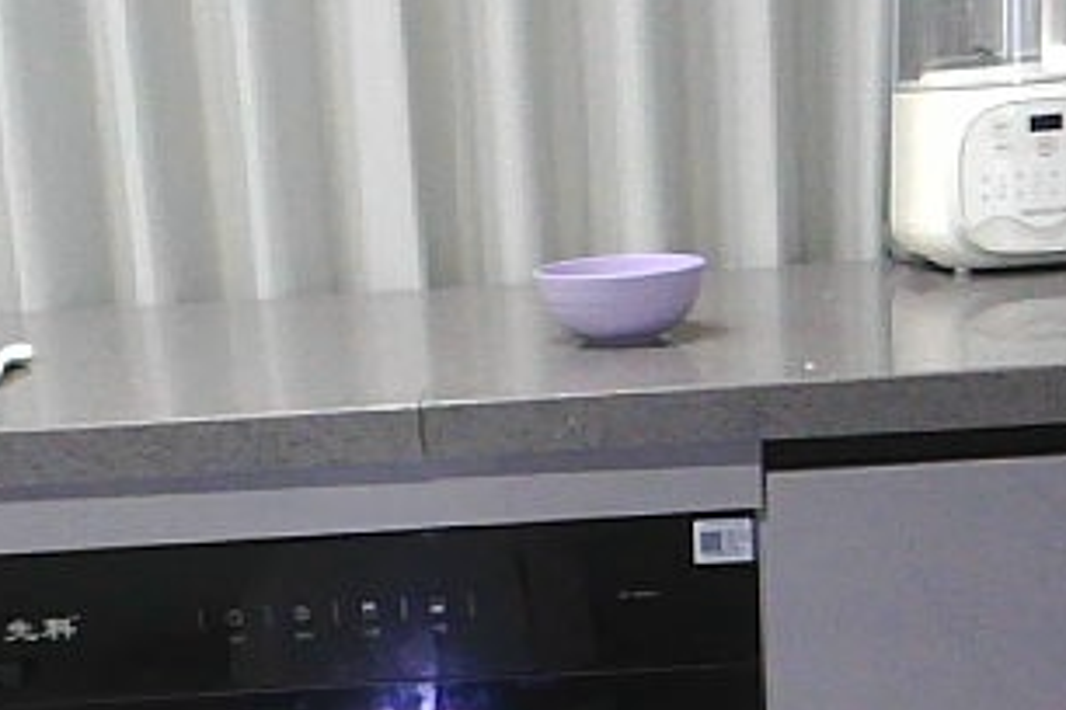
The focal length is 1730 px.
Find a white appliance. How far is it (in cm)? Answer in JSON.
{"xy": [1008, 88], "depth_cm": 154.3}
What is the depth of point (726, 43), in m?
1.75
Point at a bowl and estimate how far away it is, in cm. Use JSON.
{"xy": [607, 297], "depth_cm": 137.3}
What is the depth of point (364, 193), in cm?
180.1
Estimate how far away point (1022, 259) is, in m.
1.51
